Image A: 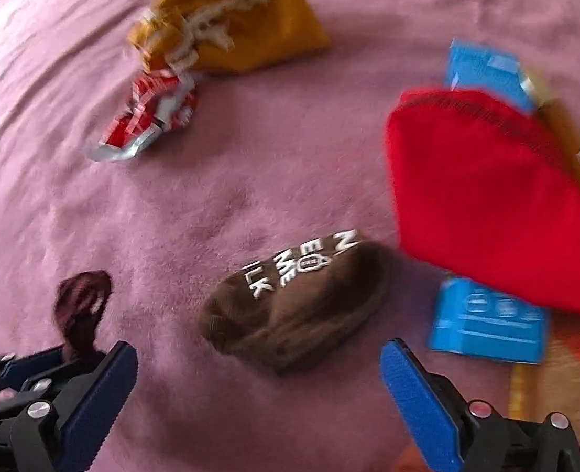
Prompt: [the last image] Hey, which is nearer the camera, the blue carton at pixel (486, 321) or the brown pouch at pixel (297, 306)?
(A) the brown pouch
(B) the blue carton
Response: B

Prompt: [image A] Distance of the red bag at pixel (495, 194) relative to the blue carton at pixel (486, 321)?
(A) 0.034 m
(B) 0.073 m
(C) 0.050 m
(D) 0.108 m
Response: C

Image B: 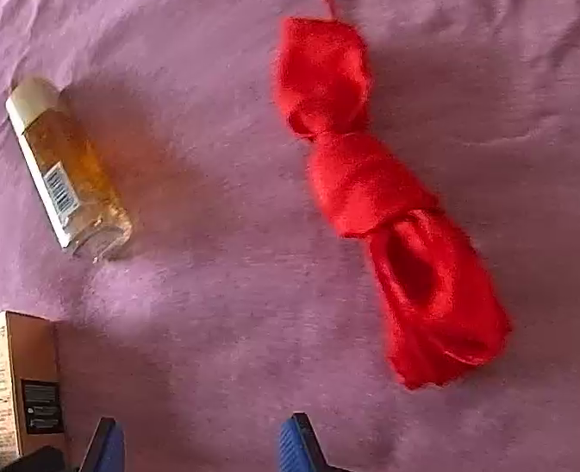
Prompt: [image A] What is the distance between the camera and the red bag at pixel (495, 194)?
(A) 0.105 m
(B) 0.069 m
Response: A

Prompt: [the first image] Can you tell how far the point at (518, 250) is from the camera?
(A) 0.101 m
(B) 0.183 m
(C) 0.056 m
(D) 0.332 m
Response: A

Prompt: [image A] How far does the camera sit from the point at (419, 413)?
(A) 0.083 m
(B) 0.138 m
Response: A

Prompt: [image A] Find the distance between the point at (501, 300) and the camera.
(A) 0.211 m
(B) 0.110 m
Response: B

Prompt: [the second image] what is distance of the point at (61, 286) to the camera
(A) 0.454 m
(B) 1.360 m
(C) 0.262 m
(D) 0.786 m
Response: C

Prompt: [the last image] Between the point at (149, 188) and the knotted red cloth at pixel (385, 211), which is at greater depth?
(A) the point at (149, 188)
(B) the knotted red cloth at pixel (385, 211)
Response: A

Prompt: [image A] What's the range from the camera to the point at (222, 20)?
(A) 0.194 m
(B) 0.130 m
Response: A

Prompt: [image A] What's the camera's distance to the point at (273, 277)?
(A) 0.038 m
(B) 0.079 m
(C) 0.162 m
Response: C

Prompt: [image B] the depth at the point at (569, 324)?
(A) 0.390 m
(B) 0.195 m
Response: B

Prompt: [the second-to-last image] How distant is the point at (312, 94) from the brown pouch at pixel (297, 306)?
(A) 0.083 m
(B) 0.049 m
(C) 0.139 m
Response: C

